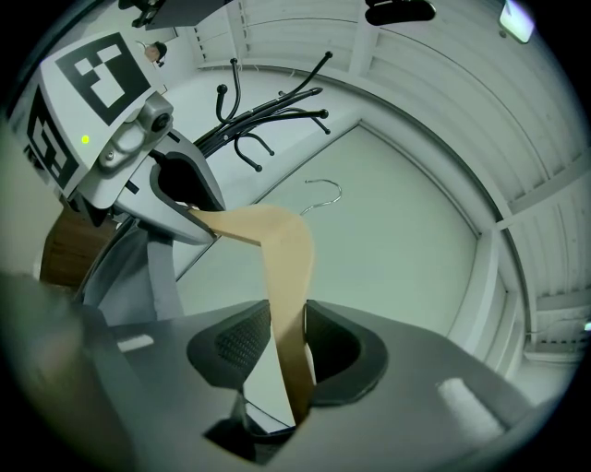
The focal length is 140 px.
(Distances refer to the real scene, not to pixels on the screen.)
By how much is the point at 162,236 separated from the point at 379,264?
877 mm

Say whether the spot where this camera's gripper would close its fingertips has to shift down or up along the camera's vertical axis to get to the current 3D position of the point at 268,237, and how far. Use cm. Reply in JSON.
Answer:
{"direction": "up", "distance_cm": 4.8}

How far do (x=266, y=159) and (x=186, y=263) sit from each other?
29.33 inches

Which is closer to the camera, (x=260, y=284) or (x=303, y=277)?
(x=303, y=277)

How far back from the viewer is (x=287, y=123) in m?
0.755

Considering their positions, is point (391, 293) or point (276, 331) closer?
point (276, 331)

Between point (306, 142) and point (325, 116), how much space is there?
1.934ft

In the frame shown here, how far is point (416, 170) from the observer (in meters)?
0.904

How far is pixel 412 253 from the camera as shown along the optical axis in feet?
2.357

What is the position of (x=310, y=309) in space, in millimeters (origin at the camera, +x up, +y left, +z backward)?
(-57, -13, -95)

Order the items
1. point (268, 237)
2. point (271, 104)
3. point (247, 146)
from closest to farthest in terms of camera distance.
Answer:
point (268, 237)
point (271, 104)
point (247, 146)

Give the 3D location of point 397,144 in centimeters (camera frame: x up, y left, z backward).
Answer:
(78.2, -91.8, -94.1)

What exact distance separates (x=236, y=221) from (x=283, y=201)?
701 millimetres

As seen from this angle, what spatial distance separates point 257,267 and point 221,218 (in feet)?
2.007

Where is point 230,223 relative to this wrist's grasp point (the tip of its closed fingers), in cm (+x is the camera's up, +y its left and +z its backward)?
(6.2, 5.7, -2.7)

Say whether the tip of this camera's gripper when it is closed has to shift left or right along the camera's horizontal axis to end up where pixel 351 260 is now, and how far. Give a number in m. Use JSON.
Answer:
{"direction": "right", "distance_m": 0.321}

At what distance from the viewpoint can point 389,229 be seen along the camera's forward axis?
764 millimetres

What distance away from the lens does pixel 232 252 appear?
725 mm

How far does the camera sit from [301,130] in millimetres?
746

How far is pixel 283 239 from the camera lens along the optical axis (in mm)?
124

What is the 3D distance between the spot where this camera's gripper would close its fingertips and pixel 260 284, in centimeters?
63.2

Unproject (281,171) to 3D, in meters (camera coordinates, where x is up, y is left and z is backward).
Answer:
(0.365, 0.074, -0.797)

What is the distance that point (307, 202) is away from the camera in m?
0.811

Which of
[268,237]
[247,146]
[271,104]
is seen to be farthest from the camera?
[247,146]

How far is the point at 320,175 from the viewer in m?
0.867

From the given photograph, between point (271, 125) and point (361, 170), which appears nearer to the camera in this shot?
point (271, 125)

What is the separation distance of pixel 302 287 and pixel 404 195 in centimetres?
111.8
